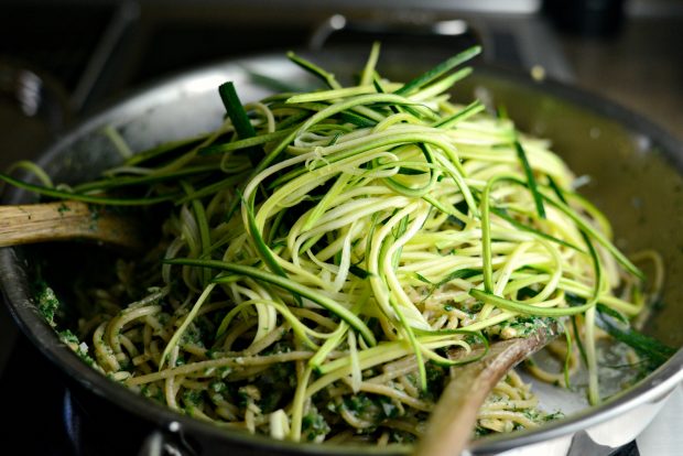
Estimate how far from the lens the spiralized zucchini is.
44.0 centimeters.

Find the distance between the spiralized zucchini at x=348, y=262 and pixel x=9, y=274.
13.5 centimeters.

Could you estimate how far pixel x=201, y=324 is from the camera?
45.3 centimeters.

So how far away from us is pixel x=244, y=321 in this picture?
44.6 centimeters.

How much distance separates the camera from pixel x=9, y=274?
45.4 centimeters.

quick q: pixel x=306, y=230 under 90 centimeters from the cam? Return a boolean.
True

